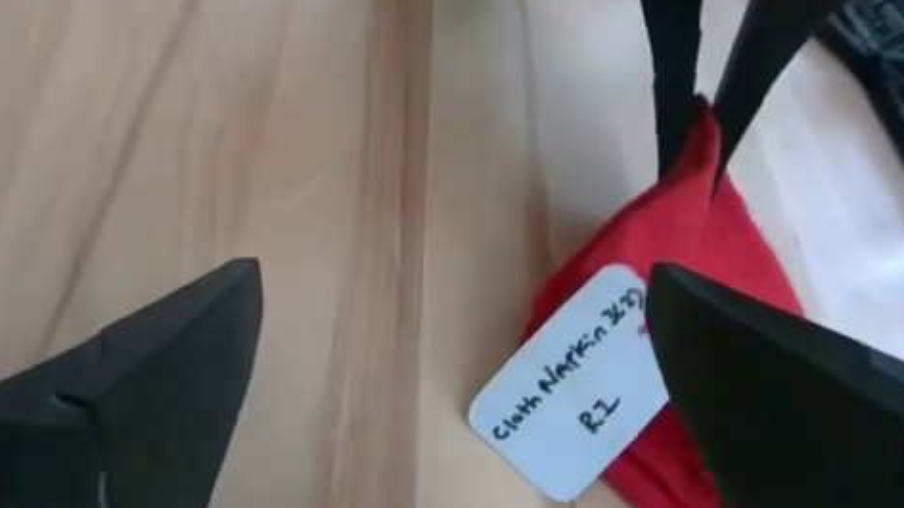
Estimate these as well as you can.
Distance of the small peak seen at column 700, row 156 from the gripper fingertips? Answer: 0.11m
